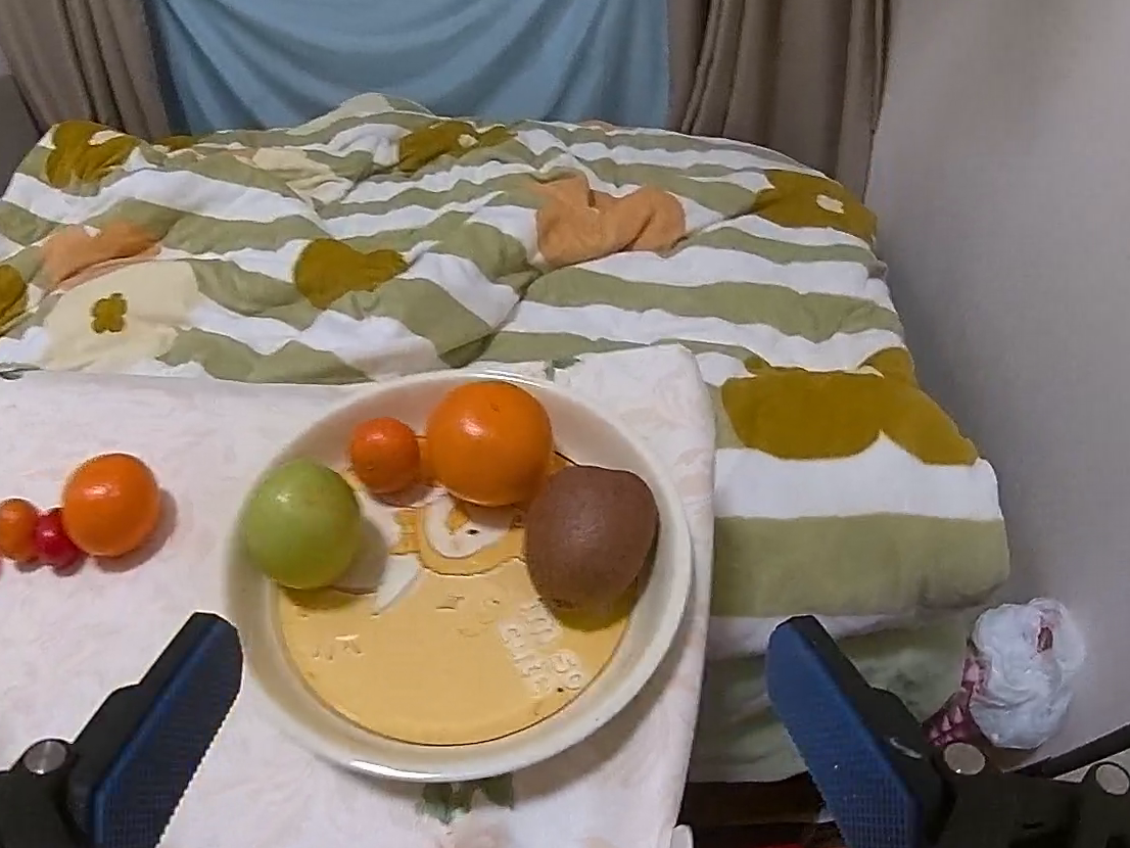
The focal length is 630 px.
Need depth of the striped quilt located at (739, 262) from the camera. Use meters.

Roughly 0.746 meters.

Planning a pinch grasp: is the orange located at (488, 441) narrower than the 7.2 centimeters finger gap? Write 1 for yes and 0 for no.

1

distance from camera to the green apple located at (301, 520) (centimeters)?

It's 24.3 centimeters away.

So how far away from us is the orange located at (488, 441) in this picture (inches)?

I'd estimate 10.6 inches.

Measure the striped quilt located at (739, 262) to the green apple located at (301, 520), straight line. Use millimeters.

They're about 690 millimeters apart.

